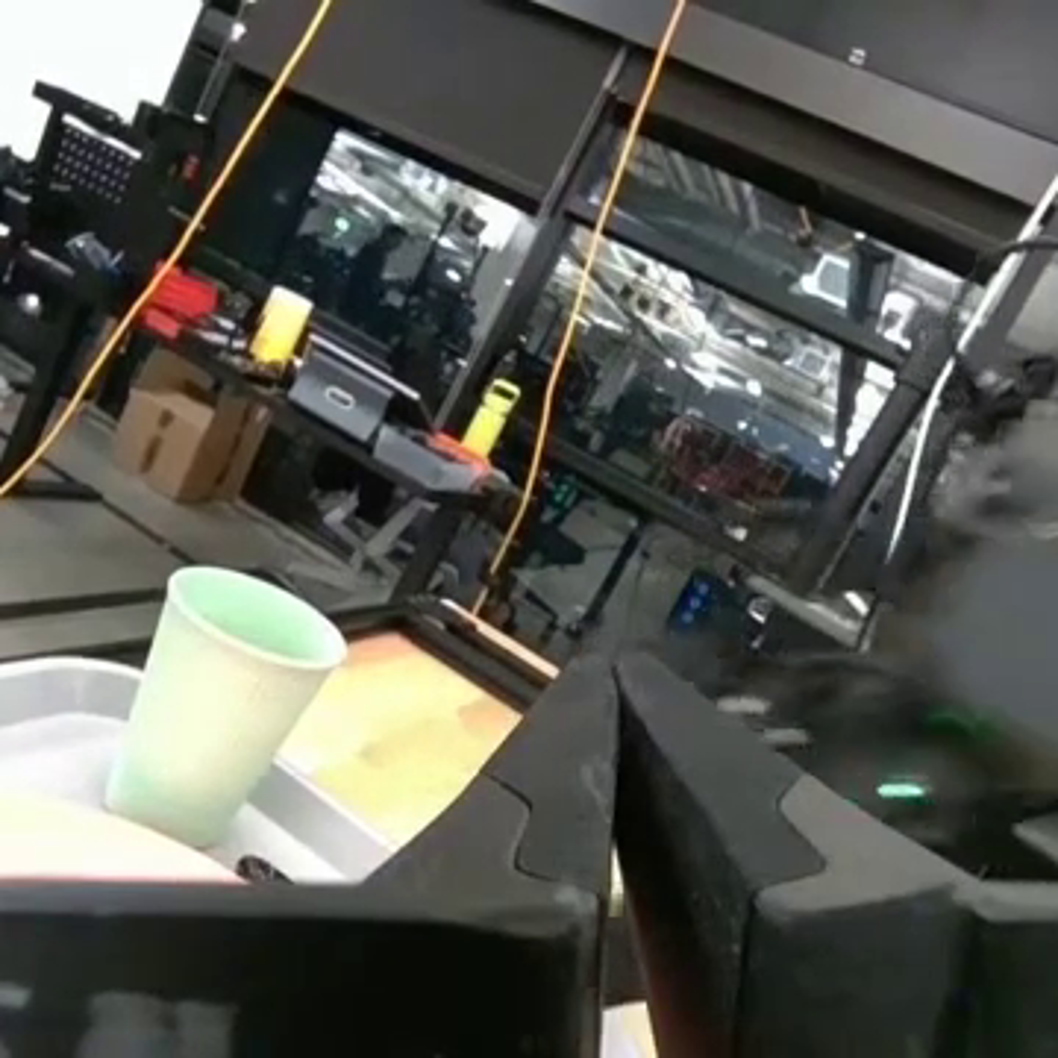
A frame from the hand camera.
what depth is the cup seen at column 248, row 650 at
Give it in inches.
Roughly 15.1 in

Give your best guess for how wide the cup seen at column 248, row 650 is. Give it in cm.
Roughly 6.3 cm

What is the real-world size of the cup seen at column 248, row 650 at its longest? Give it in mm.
Roughly 116 mm

